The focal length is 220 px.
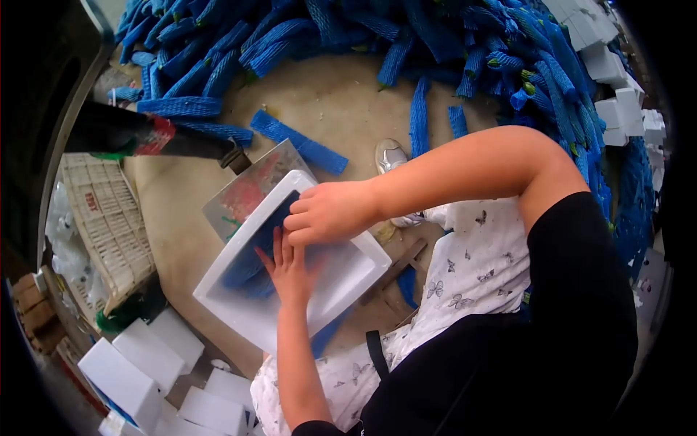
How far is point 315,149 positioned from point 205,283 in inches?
15.93

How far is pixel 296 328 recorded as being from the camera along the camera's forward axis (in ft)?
1.093

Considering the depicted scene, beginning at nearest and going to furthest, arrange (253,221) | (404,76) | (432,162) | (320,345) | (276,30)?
(432,162), (253,221), (276,30), (404,76), (320,345)

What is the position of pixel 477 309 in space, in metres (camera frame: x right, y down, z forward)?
(0.238, 0.169, 0.302)

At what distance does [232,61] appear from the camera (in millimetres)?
447

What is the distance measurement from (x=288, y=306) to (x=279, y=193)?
0.638 ft

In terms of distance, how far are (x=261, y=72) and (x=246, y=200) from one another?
0.321 metres

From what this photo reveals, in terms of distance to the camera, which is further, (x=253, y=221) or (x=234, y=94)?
(x=234, y=94)

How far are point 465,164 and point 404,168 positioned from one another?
7.3 cm

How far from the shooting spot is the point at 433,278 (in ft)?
1.297

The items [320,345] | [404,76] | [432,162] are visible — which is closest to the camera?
[432,162]

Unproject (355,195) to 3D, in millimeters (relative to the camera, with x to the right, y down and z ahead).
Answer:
(19, -18, 263)

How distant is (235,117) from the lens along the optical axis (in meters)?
0.540

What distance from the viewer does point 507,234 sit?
238 mm

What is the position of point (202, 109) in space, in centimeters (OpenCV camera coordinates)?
(-36.0, -26.6, 46.0)

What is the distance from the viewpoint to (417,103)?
539 millimetres

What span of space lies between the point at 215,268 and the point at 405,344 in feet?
1.269

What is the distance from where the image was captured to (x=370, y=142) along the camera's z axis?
573 mm

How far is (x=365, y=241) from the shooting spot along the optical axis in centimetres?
37.2

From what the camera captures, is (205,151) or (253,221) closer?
(253,221)

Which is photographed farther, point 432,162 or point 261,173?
point 261,173

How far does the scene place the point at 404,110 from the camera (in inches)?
21.93

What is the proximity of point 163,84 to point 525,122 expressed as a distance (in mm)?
1106
